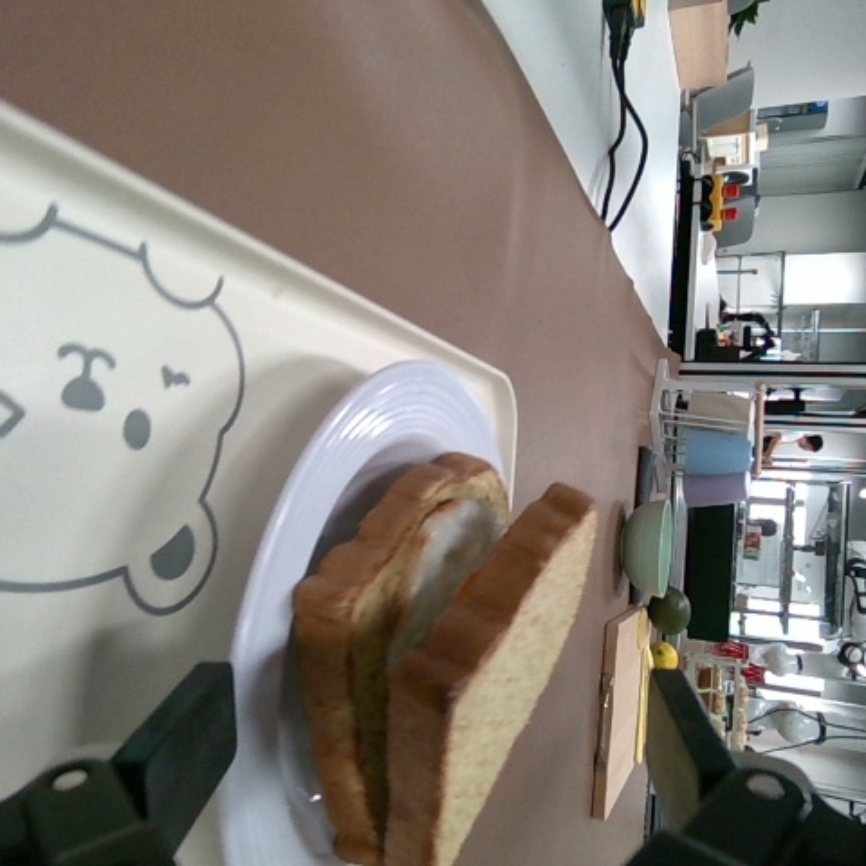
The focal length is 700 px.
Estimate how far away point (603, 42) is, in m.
0.732
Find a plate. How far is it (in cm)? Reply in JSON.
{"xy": [412, 414], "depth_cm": 27.4}
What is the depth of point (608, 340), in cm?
80.8
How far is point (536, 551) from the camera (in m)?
0.239
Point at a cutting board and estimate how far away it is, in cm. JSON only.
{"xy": [628, 632], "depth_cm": 95.2}
